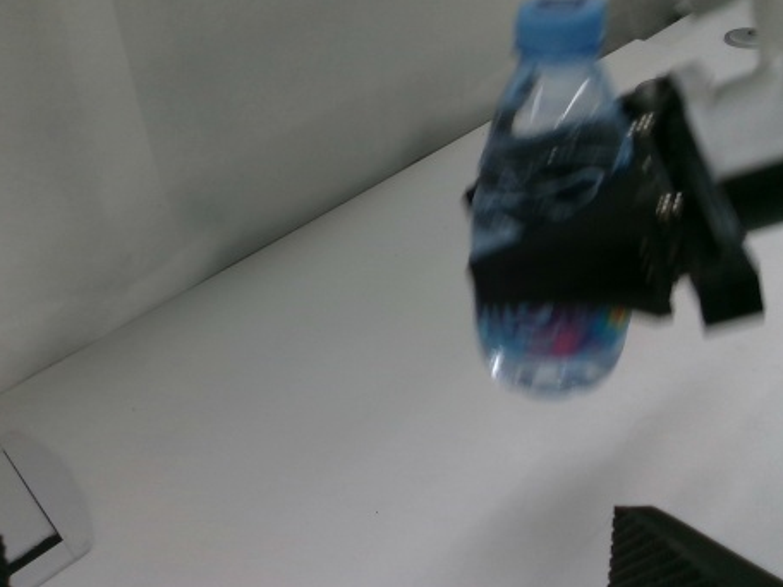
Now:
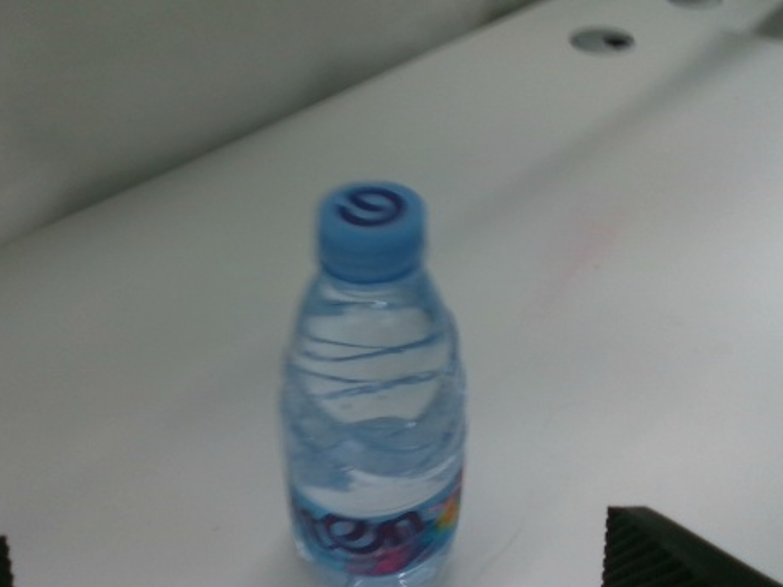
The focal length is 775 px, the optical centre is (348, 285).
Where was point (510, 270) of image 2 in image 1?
hidden
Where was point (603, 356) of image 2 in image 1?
[678, 366]
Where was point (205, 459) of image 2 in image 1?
[362, 456]
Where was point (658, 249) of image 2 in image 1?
hidden
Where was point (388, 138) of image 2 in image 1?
hidden
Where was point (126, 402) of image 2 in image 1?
[293, 415]
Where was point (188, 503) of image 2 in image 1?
[353, 489]
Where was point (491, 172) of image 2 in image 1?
hidden
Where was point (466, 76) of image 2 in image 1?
hidden
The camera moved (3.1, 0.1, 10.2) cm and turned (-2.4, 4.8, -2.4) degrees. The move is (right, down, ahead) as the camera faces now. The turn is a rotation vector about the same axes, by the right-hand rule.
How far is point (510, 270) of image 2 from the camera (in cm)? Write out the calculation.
In image 1: hidden, so can't triangulate
Depth by eye ≈ 44.1 cm
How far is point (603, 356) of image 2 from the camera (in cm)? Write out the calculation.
In image 1: (678, 366)
Lens distortion: small
With the camera's turn undone = (678, 366) rotated by (2.4, -4.8, 2.4) degrees = (600, 343)
Shift in y = 343 - 356 = -13 px
Pixels from centre = 343 - 285 = 58 px
Depth = (focal length × move down - pixels from centre × move ahead) / shift = (775 × 0.1 - 58 × 10.2) / (-13) = (77.5 - 591.6) / (-13) = -514.1 / (-13) = 39.5 cm
